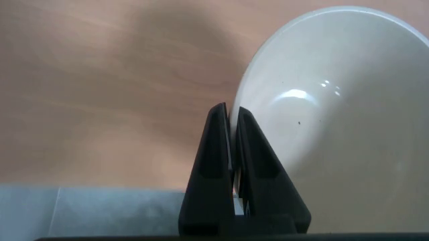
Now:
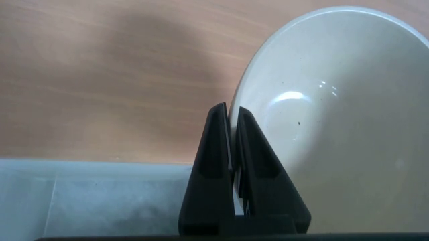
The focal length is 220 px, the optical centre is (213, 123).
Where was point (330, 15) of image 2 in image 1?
moved
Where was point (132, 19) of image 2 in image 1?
[154, 20]
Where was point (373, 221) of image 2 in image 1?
out of view
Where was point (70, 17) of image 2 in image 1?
[83, 17]
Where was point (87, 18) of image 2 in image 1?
[102, 18]
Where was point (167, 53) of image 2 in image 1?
[192, 61]
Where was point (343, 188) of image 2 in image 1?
out of view
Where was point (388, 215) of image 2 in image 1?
out of view
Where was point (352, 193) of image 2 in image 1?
out of view
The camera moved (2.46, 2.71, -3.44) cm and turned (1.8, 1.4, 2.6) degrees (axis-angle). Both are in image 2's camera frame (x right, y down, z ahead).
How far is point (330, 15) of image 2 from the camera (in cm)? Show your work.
Same point in image 1: it moved, so can't triangulate
Depth: about 11.5 cm
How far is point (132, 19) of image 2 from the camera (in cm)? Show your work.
Same point in image 1: (154, 20)
Lens distortion: small
With the camera's turn undone = (154, 20) rotated by (-1.8, -1.4, -2.6) degrees = (145, 30)
Disparity in x = 145 - 132 = 13 px
Pixels from centre = 145 - 213 = -68 px
Depth = (focal length * move right - pixels from centre * move ahead) / disparity = (220 * 2.46 - (-68) * (-3.44)) / 13 = (541.2 - 233.92) / 13 = 307.28 / 13 = 23.6 cm
